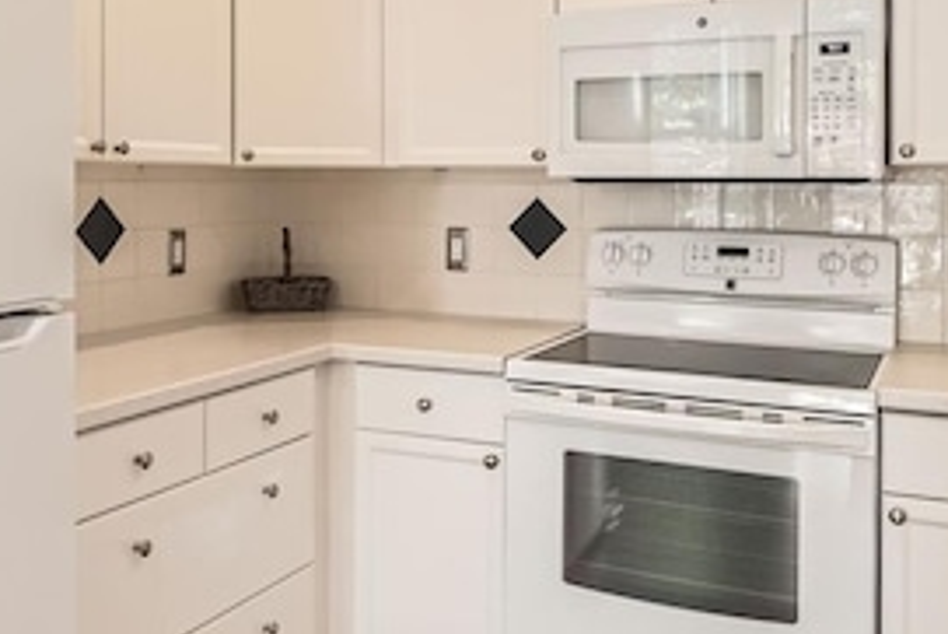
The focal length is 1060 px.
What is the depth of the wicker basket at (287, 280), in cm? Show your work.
Edges: (237, 284), (334, 283)
True span ≈ 27.9 cm
Apparent span = √((334 - 237)² + (284 - 283)²) = 97 px
Depth = focal length × true span / apparent span = 1060 × 27.9 / 97 = 304.9 cm
